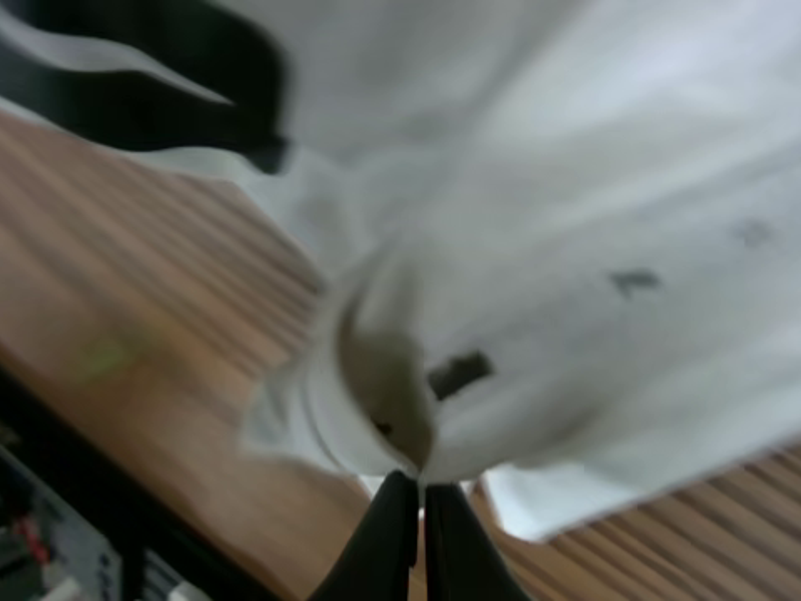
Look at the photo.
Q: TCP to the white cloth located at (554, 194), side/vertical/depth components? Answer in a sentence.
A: The end effector reaches the white cloth located at (554, 194) with its fingertips after moving 27 mm right, 45 mm up and 37 mm forward.
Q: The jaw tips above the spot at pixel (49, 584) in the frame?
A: Yes.
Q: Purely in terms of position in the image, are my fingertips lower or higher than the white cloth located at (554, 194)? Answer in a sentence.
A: In the image, the fingertips appear lower than the white cloth located at (554, 194).
